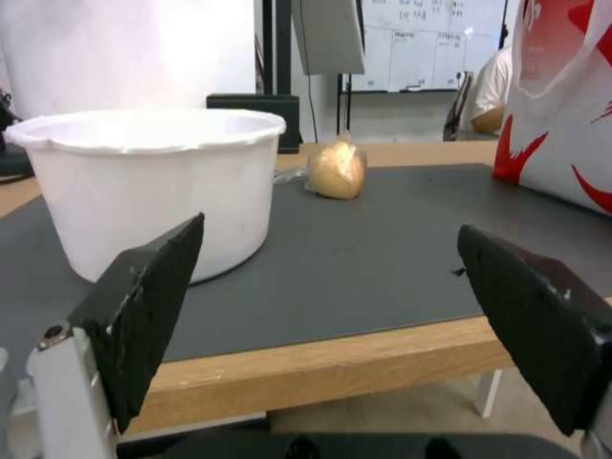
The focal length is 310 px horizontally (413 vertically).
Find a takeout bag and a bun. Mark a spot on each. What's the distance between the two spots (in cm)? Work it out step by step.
Takeout bag: pixel (561, 128), depth ~ 40.9 cm
Bun: pixel (335, 169), depth ~ 41.7 cm
Gap across the image ~ 30.3 cm
Depth gap = 41.7 - 40.9 = 0.8 cm
Distance = sqrt(gap across the image**2 + depth gap**2) = sqrt(30.3**2 + 0.8**2) = 30.3 cm
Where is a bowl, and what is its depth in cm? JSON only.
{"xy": [146, 185], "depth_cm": 21.0}
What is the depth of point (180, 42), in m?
0.703
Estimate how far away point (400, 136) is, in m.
3.057
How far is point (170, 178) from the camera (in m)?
0.213
